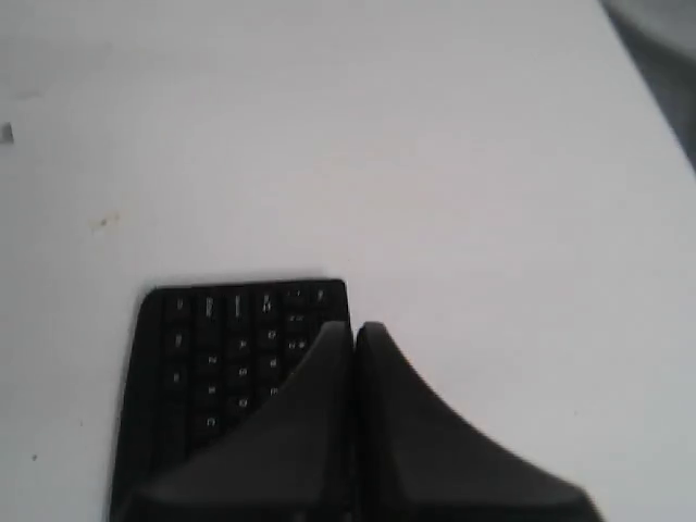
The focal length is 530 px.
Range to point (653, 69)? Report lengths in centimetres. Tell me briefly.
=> In this image, the depth of point (653, 69) is roughly 61.6 cm.
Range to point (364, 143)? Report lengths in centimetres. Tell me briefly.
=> In this image, the depth of point (364, 143) is roughly 48.8 cm.
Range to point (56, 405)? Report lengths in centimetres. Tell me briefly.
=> In this image, the depth of point (56, 405) is roughly 33.6 cm.
